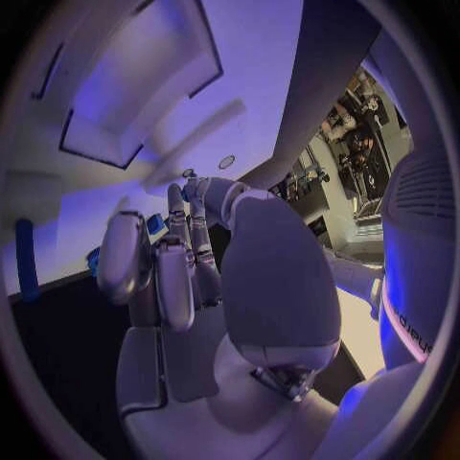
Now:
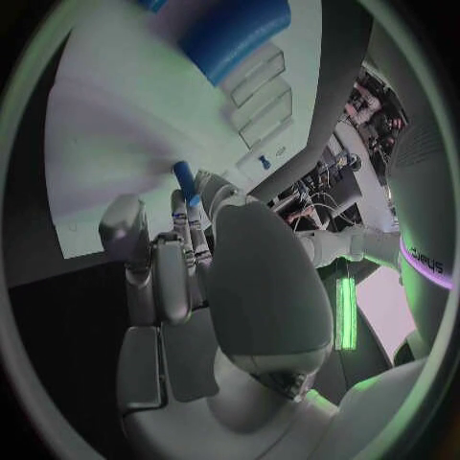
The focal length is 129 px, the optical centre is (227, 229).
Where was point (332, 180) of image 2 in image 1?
[300, 192]
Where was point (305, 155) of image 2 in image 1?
[273, 165]
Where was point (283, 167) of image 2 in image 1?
[240, 180]
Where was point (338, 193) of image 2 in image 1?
[306, 205]
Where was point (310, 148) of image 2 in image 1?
[280, 158]
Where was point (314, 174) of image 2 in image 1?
[283, 186]
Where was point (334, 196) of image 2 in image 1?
[301, 208]
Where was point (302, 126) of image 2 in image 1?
[267, 125]
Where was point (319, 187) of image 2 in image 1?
[287, 198]
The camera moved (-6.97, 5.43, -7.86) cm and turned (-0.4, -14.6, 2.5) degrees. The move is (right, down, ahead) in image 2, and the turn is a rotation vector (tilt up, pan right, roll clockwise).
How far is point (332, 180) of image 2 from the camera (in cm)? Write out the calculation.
Same point in image 1: (300, 192)
Lens distortion: too large to triangulate
Estimated depth ≈ 117.9 cm
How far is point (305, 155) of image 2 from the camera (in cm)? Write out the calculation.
Same point in image 1: (273, 165)
Lens distortion: too large to triangulate
Estimated depth ≈ 34.8 cm
